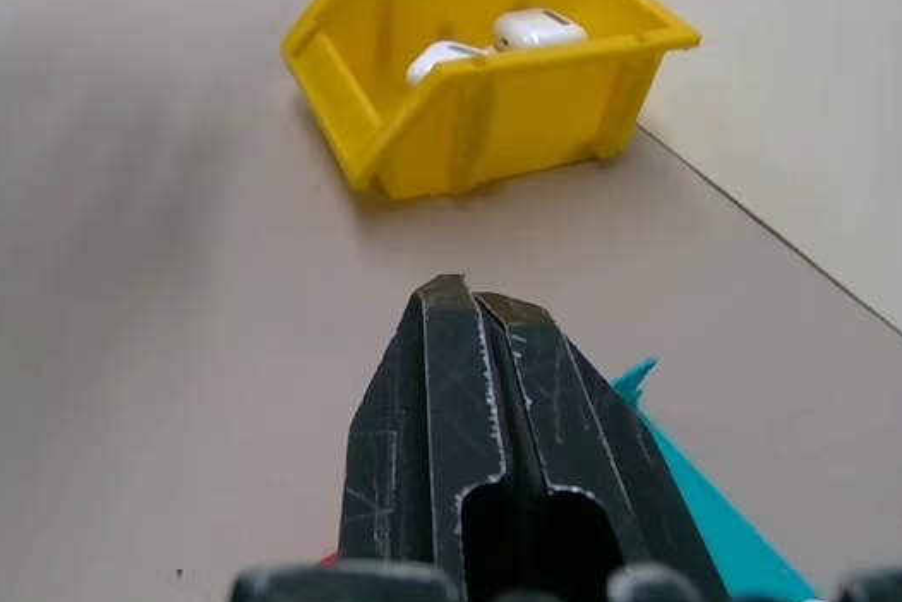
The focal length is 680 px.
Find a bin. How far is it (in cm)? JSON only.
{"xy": [505, 114], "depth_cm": 29.8}
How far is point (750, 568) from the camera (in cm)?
20.7
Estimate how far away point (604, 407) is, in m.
0.067
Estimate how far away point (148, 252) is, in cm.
28.1
